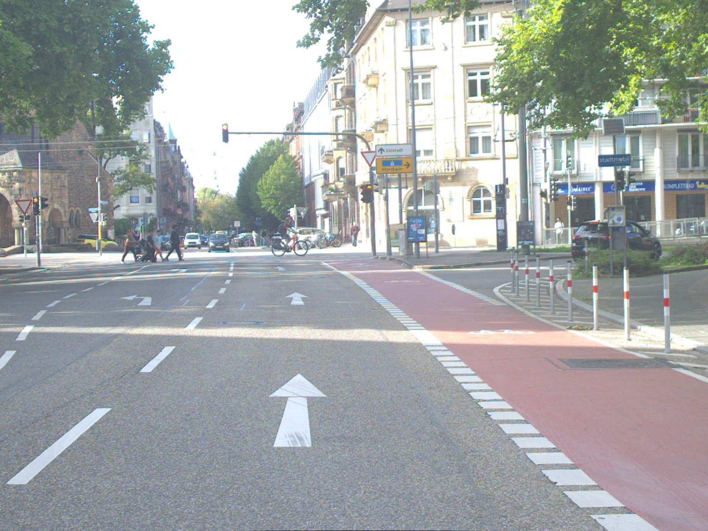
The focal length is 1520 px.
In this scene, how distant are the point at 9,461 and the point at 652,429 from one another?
15.4 ft

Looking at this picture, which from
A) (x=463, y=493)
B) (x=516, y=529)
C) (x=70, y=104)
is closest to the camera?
(x=516, y=529)

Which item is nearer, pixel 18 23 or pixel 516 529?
pixel 516 529

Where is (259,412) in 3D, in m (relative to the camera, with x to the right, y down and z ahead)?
(-0.76, 1.17, 12.18)

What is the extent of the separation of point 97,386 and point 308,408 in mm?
2481

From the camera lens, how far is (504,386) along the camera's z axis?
14.2 m

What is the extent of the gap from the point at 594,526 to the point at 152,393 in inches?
262

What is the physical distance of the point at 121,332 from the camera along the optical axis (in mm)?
20651

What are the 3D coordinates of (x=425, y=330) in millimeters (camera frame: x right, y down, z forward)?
(1004, 911, 21348)

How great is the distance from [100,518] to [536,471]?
9.41ft

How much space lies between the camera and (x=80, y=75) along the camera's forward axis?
2219 inches

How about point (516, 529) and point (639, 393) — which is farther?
point (639, 393)

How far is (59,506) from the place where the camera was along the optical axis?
8110mm

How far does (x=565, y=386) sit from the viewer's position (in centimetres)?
1401

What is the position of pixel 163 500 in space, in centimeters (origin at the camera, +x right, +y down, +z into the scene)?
(-105, 129, 836)

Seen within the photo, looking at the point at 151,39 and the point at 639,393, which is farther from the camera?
the point at 151,39

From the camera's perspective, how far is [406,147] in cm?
6014

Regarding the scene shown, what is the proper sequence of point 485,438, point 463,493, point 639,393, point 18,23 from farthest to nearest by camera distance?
point 18,23 → point 639,393 → point 485,438 → point 463,493

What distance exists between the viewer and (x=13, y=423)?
1138 cm

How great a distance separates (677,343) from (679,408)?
6.89 meters

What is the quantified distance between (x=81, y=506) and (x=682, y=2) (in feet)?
85.1

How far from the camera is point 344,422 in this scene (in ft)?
38.2

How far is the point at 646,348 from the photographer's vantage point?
728 inches
